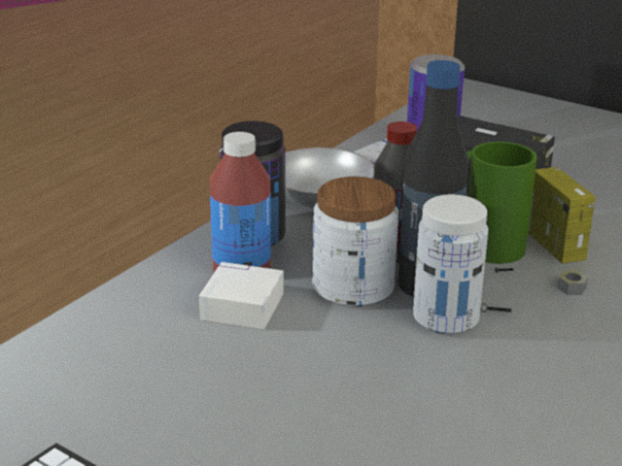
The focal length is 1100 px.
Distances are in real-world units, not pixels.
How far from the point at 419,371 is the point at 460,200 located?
6.34 inches

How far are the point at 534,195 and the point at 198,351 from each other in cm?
41.6

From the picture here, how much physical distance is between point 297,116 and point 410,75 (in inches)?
86.69

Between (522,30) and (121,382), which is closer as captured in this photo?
(121,382)

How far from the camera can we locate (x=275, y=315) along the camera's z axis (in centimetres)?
105.4

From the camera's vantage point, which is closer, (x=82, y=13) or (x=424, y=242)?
(x=424, y=242)

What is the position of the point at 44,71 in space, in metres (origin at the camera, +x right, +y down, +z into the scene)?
(-0.937, -0.568, 3.871)

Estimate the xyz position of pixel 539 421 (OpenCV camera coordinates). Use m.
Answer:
(0.190, 0.157, 0.913)

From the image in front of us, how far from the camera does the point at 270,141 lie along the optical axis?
1.116 m

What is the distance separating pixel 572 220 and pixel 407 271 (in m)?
0.186

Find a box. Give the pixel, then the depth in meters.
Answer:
[561,215], 1.136 meters

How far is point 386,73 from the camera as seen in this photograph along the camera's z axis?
3240 millimetres

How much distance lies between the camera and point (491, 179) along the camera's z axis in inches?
43.60

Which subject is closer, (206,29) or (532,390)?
(532,390)

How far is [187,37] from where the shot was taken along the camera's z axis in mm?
4231

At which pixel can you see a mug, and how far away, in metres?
(503, 196), 1.112 metres

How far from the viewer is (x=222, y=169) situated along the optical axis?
1.069 meters

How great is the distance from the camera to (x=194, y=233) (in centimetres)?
119.9

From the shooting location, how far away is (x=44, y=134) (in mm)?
3370
